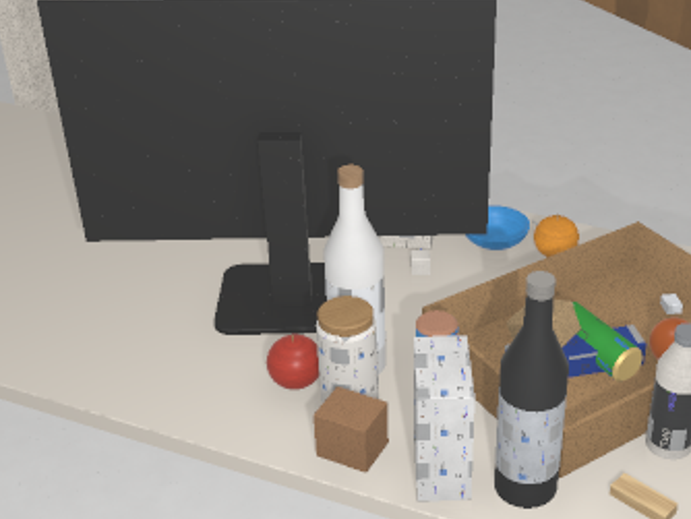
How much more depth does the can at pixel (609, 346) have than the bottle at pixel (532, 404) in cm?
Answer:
~25 centimeters.
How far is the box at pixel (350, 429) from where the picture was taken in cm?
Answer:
~129 centimeters.
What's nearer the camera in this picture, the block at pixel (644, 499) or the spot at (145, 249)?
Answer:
The block at pixel (644, 499).
